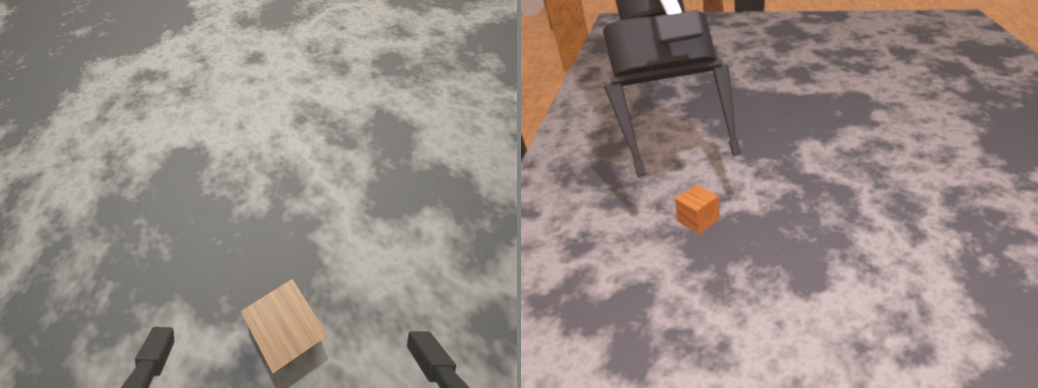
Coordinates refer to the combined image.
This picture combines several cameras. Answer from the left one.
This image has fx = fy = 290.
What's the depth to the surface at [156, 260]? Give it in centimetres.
The depth is 22.8 cm.
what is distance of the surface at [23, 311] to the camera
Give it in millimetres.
Roughly 216 mm.
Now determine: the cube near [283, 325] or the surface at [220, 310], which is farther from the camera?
The surface at [220, 310] is further away.
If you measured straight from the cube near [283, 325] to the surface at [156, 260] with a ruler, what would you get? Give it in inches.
4.5 in
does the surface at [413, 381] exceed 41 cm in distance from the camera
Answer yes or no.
no
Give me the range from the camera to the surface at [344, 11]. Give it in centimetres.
About 36.3 cm from the camera.
